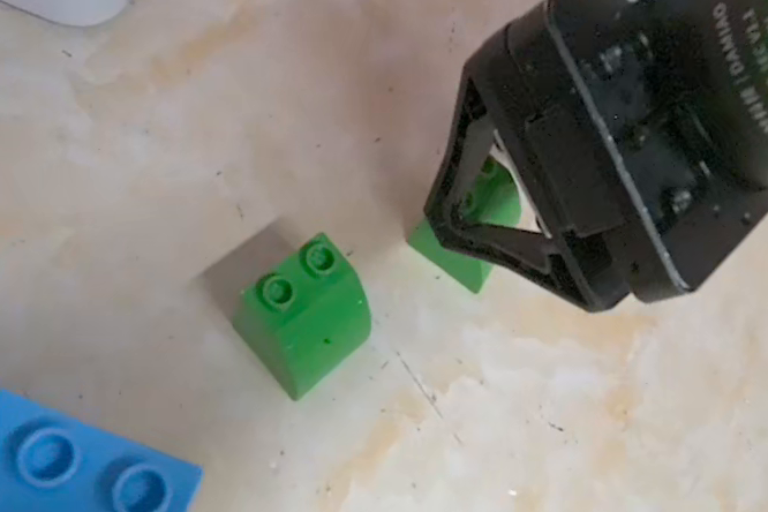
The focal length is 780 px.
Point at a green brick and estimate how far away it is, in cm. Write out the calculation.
Location: (301, 320)
Endpoints: (272, 271), (343, 359)
Size in pixels = √((343 − 272)² + (359 − 271)²) = 113 px
True size ≈ 3.5 cm
Depth = focal length × true size ÷ size in pixels = 780 × 3.5 ÷ 113 = 24.2 cm
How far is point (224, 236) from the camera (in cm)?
25.7
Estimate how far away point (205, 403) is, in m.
0.24
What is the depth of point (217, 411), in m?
0.24
